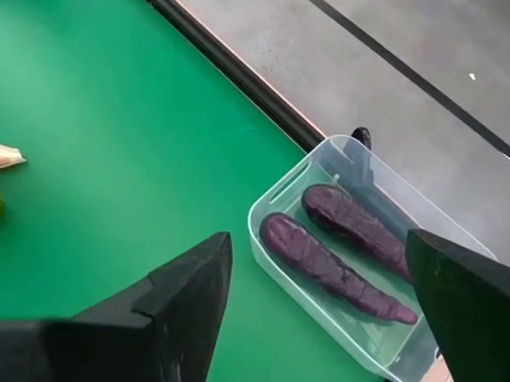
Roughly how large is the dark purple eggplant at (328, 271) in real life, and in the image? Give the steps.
Real size ≈ 14.6 cm
Edges: (263, 221), (391, 320)
Size in the image = √((391 − 263)² + (320 − 221)²) = 162 px
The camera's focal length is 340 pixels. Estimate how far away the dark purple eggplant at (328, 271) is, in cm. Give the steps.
Distance from the camera = focal length × real size ÷ size in the image = 340 × 14.6 ÷ 162 = 30.6 cm
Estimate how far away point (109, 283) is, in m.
0.316
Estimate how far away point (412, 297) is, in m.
0.346
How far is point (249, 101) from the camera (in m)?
0.427
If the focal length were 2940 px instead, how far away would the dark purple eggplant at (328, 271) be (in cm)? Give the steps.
Distance from the camera = focal length × real size ÷ size in the image = 2940 × 14.6 ÷ 162 = 265.0 cm
